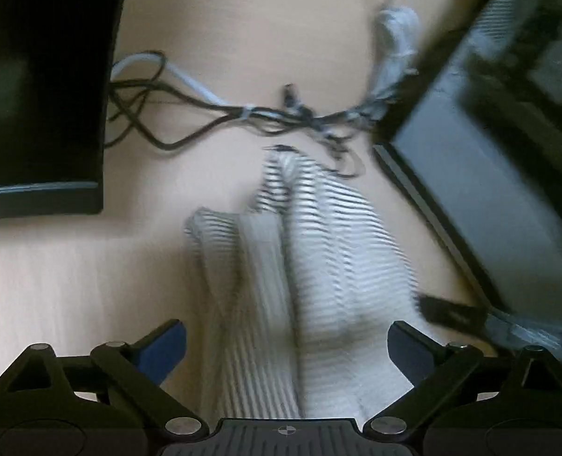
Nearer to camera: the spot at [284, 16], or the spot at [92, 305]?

The spot at [92, 305]

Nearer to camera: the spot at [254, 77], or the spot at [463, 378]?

The spot at [463, 378]

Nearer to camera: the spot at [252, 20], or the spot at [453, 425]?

The spot at [453, 425]

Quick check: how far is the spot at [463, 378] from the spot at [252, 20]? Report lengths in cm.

35.1 centimetres

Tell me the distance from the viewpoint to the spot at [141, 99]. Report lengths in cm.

30.1 centimetres

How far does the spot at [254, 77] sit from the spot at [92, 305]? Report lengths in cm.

29.3 centimetres

